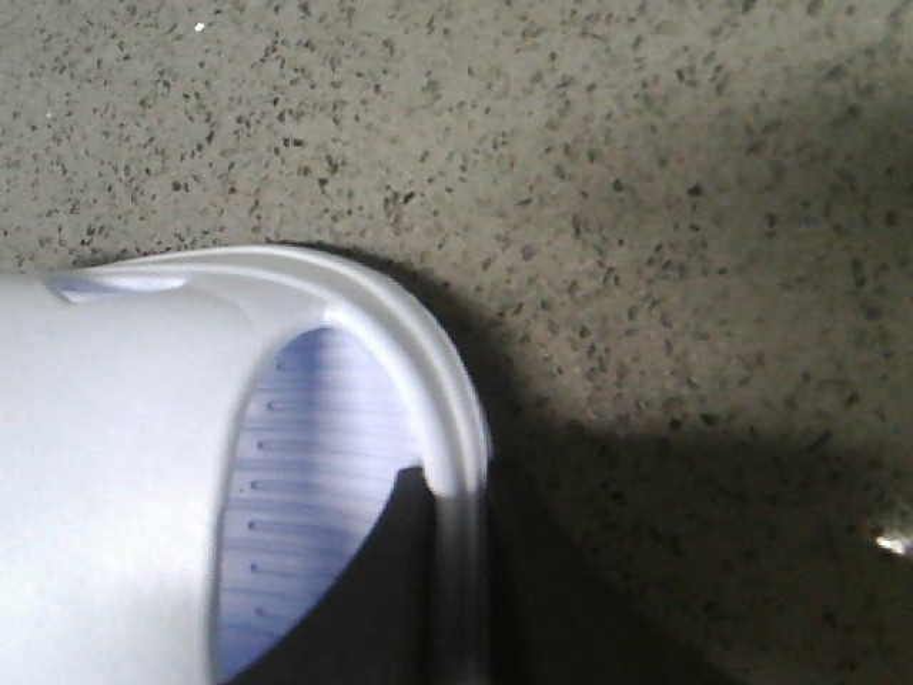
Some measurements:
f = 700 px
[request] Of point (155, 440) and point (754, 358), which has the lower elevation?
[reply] Point (754, 358).
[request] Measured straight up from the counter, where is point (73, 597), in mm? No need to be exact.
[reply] 47 mm.
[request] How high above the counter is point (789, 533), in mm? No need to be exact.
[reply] 0 mm.
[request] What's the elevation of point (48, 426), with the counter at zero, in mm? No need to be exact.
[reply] 44 mm.
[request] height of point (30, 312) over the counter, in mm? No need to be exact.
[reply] 40 mm.
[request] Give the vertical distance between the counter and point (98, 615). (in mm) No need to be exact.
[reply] 46 mm.
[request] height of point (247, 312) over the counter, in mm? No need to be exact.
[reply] 29 mm.
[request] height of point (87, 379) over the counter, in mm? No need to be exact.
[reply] 41 mm.
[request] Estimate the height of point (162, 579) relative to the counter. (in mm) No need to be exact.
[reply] 43 mm.
